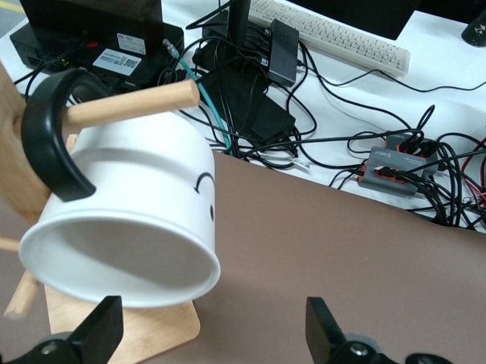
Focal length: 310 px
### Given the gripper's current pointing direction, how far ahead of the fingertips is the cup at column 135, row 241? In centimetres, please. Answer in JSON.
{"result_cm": 2.1}

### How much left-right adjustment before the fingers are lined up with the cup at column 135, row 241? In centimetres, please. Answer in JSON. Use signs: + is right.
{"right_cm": -4.7}

